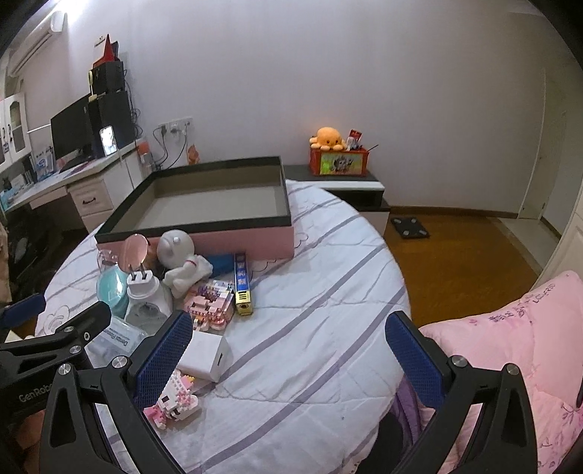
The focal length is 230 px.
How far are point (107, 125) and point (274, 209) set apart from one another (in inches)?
48.62

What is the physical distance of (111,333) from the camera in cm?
15.2

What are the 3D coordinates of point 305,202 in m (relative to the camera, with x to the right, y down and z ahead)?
(0.024, -0.060, 0.394)

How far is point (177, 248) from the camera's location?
21.5cm

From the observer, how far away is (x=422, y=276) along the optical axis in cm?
119.8

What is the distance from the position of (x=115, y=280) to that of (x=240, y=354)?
0.171 meters

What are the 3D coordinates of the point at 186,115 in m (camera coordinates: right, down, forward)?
(-0.654, -0.772, 1.202)

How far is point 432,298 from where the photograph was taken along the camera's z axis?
1063mm

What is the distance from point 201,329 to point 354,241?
0.222 metres

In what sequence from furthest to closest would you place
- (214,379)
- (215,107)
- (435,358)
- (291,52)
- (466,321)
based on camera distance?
(215,107) → (291,52) → (466,321) → (214,379) → (435,358)

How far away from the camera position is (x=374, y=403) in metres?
0.141

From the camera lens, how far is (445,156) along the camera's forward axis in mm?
1487

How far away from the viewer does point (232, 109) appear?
123.0 centimetres

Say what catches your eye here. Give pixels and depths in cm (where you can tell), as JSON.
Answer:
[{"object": "white plug adapter", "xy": [141, 286], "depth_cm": 18.5}, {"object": "striped tablecloth", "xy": [310, 321], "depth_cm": 20.9}, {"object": "low cabinet", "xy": [351, 186], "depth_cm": 121.0}, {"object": "white cube charger", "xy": [205, 356], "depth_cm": 16.0}, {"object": "pink quilt", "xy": [516, 346]}]

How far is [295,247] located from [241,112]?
1265 millimetres

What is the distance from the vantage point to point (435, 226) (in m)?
1.634

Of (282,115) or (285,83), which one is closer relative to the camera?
(285,83)

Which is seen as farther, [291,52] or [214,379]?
[291,52]
